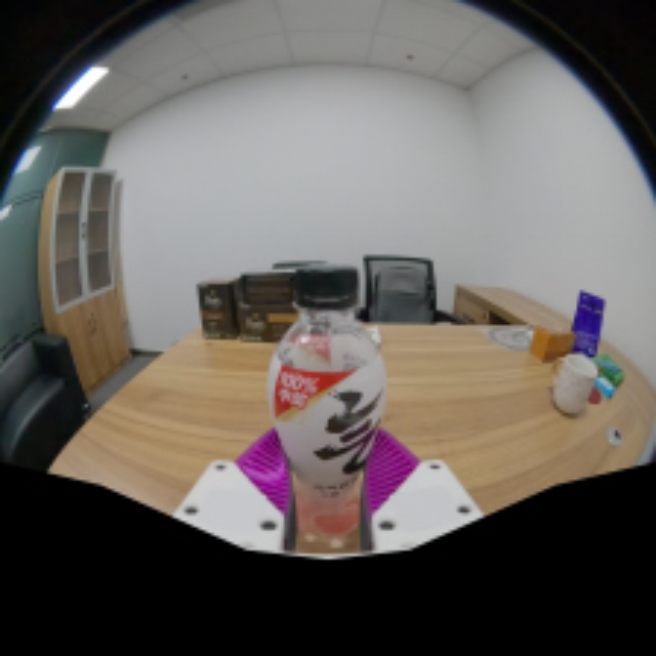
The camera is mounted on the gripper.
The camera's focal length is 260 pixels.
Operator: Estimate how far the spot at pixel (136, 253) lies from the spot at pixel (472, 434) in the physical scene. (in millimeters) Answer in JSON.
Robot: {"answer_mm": 2446}
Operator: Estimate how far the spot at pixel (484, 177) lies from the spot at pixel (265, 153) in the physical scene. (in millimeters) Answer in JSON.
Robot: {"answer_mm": 1677}
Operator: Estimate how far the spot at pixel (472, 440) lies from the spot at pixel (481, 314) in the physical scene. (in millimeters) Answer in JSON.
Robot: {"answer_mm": 1044}
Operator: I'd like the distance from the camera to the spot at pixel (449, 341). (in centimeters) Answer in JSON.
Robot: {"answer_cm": 62}
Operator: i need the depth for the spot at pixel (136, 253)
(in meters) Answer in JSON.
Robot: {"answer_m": 1.67}
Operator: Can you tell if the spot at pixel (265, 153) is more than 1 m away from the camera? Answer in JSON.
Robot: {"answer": true}
